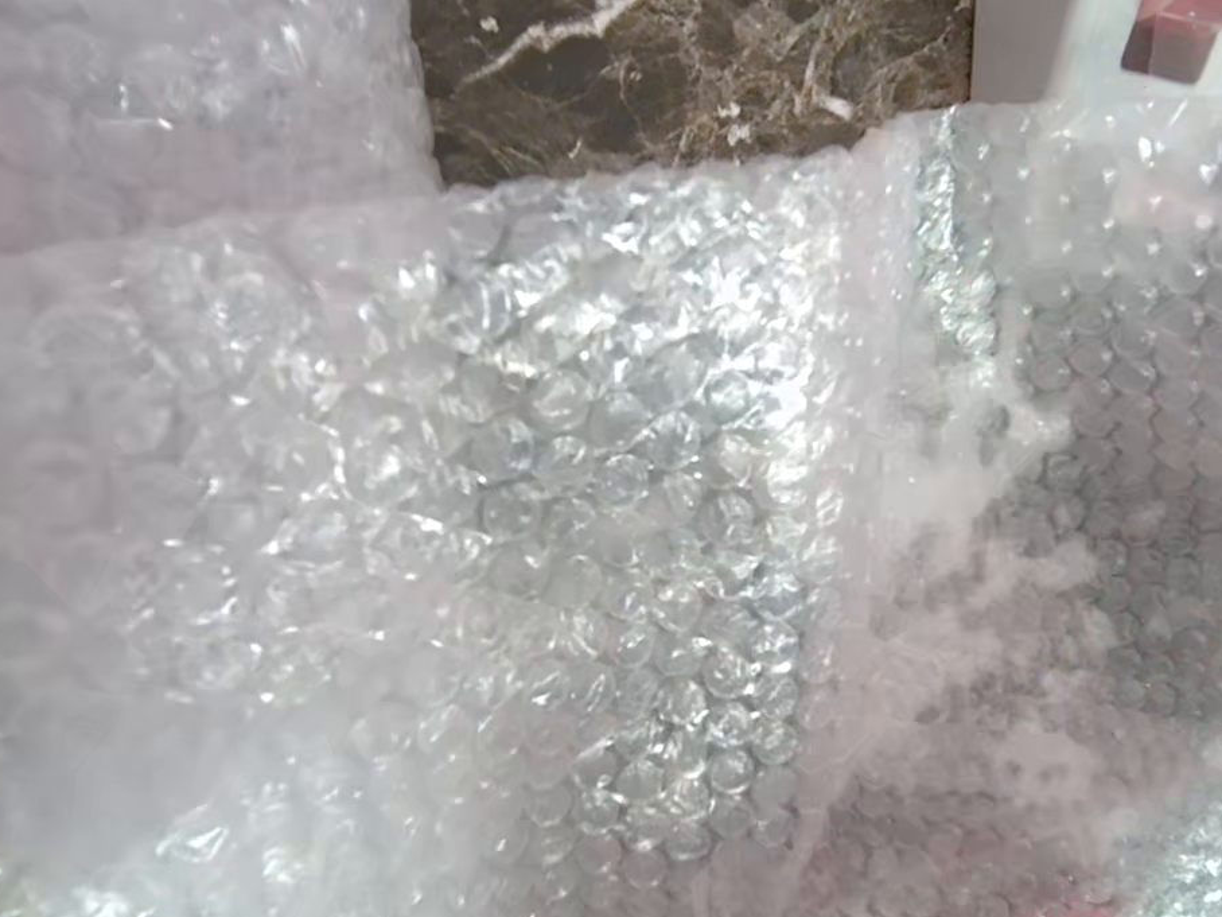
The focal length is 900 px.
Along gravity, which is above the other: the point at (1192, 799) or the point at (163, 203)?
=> the point at (163, 203)
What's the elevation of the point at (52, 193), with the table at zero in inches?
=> approximately 2.5 in
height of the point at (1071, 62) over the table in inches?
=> approximately 1.3 in
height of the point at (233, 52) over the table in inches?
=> approximately 2.3 in
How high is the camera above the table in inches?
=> approximately 8.4 in
